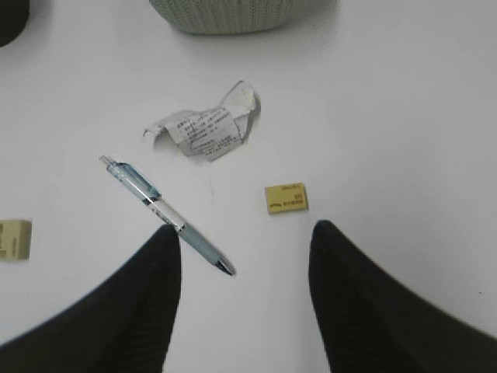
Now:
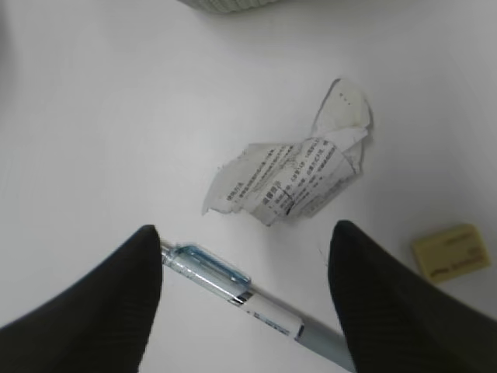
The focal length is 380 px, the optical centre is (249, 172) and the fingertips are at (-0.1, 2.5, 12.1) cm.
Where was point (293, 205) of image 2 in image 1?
[196, 138]
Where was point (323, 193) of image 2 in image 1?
[217, 140]
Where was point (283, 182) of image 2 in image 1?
[192, 120]
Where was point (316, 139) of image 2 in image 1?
[219, 107]
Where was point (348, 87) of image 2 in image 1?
[247, 87]
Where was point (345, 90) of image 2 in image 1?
[245, 88]
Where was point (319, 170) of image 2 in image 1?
[215, 122]
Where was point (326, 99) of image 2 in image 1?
[232, 89]
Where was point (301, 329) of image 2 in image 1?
[182, 227]
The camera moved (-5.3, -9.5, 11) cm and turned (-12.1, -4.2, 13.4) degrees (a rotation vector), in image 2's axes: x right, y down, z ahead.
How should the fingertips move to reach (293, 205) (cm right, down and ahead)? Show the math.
In image 1: (196, 138)
Lens distortion: small
With the camera's turn undone = (196, 138) rotated by (12.1, 4.2, -13.4) degrees = (206, 66)
Shift in y = 66 - 205 = -139 px
Pixels from centre = 66 - 172 = -106 px
Depth = (focal length * move down - pixels from centre * move ahead) / shift = (380 * (-9.5) - (-106) * 11) / (-139) = (-3610 - (-1166)) / (-139) = -2444 / (-139) = 17.6 cm
Right of the camera = (x - centre x) * depth / focal length = (293 - 249) * 17.6 / 380 = 2.0 cm
Down from the camera = (y - centre y) * depth / focal length = (205 - 172) * 17.6 / 380 = 1.5 cm
From the fingertips = (right, down, depth) - fingertips = (2.0, 1.5, 17.6) - (-0.1, 2.5, 12.1) = (2.1, -1.0, 5.5) cm
Is that point where the fingertips would close? no
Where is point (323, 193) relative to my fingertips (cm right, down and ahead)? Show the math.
In image 1: (217, 140)
Lens distortion: small
With the camera's turn undone = (217, 140) rotated by (12.1, 4.2, -13.4) degrees = (228, 63)
Shift in y = 63 - 193 = -130 px
Pixels from centre = 63 - 172 = -109 px
Depth = (focal length * move down - pixels from centre * move ahead) / shift = (380 * (-9.5) - (-109) * 11) / (-130) = (-3610 - (-1199)) / (-130) = -2411 / (-130) = 18.5 cm
Right of the camera = (x - centre x) * depth / focal length = (323 - 249) * 18.5 / 380 = 3.6 cm
Down from the camera = (y - centre y) * depth / focal length = (193 - 172) * 18.5 / 380 = 1.0 cm
From the fingertips = (right, down, depth) - fingertips = (3.6, 1.0, 18.5) - (-0.1, 2.5, 12.1) = (3.7, -1.5, 6.4) cm
Is that point where the fingertips would close? no
